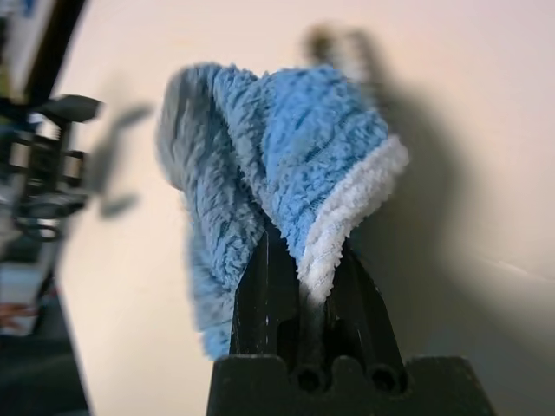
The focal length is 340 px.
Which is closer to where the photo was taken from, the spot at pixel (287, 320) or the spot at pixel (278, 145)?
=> the spot at pixel (287, 320)
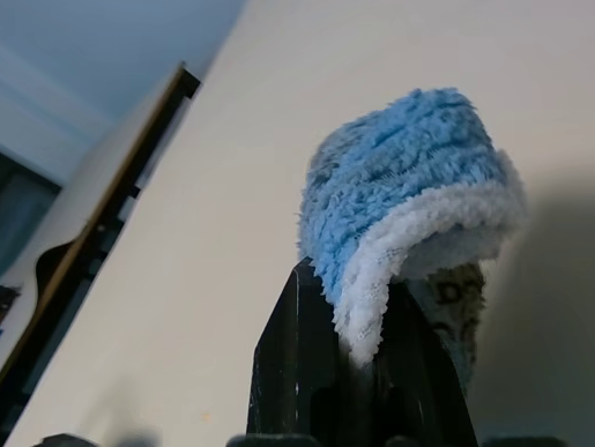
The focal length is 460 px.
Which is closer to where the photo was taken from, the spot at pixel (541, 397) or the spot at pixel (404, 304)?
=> the spot at pixel (404, 304)
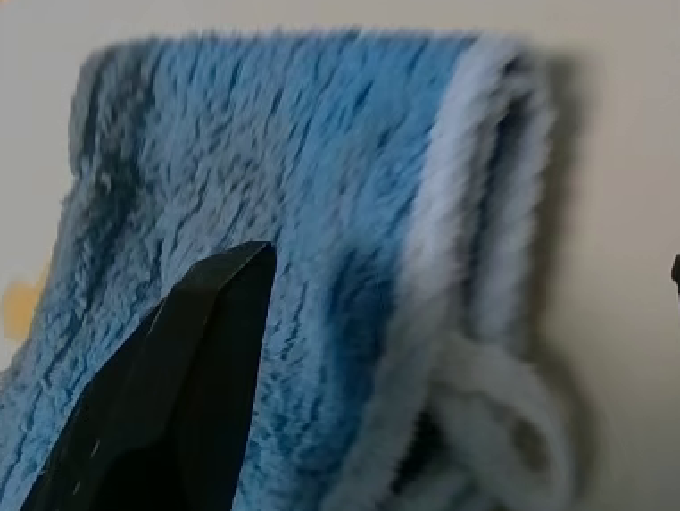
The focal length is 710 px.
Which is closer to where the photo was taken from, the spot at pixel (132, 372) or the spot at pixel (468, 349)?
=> the spot at pixel (132, 372)
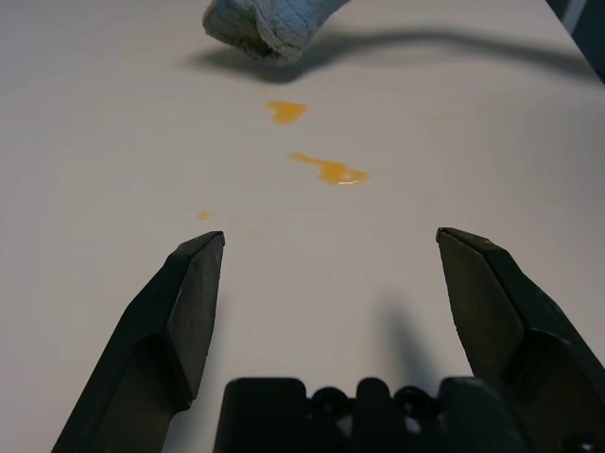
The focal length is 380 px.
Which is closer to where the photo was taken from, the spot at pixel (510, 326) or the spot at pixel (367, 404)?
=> the spot at pixel (367, 404)
